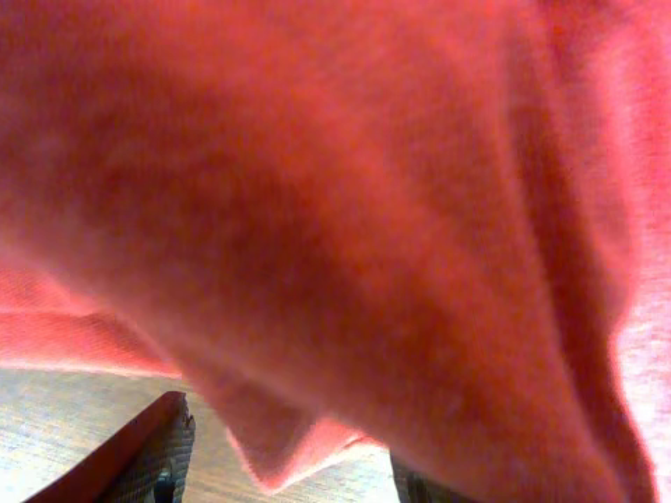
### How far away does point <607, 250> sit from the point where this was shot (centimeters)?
It's roughly 10 centimeters from the lens.

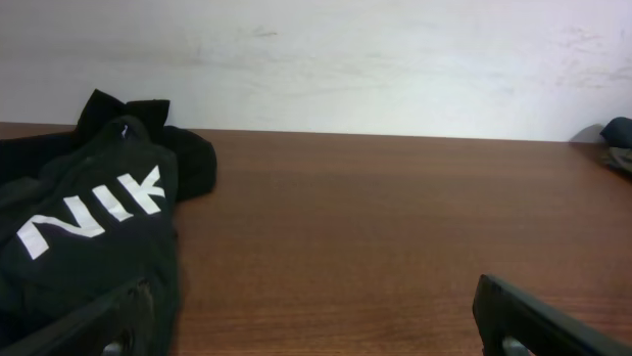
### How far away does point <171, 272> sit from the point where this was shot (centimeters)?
It's roughly 30 centimeters from the lens.

